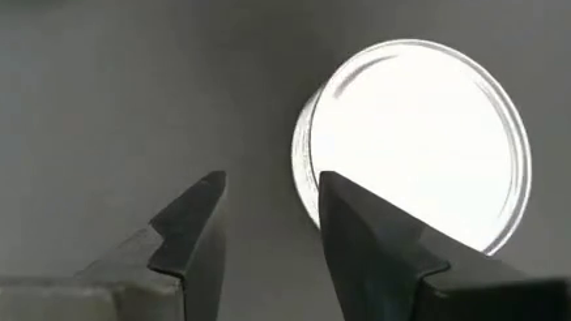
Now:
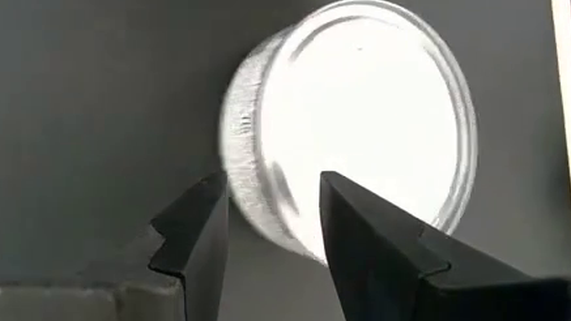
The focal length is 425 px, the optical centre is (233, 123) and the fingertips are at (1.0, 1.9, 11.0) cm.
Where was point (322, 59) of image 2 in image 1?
[365, 95]
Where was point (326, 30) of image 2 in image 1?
[366, 69]
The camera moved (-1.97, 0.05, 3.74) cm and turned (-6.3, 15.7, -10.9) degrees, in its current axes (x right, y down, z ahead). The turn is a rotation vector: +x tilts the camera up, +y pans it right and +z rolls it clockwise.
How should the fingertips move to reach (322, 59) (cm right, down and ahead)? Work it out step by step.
Match in image 1: (365, 95)
Lens distortion: small
With the camera's turn undone = (365, 95) rotated by (6.3, -15.7, 10.9) degrees = (253, 64)
Shift in x = 253 − 322 = -69 px
Pixels from centre = 253 − 233 = 20 px
Depth = (focal length × move right − pixels from centre × move ahead) / shift = (425 × (-1.97) − 20 × 3.74) / (-69) = (-837.25 − 74.8) / (-69) = -912.05 / (-69) = 13.2 cm
Right of the camera = (x − centre x) × depth / focal length = (322 − 233) × 13.2 / 425 = 2.8 cm
Down from the camera = (y − centre y) × depth / focal length = (59 − 123) × 13.2 / 425 = -2.0 cm
Offset = (right, down, depth) − fingertips = (2.8, -2.0, 13.2) − (1.0, 1.9, 11.0) = (1.8, -3.9, 2.2) cm
Between the fingers? no
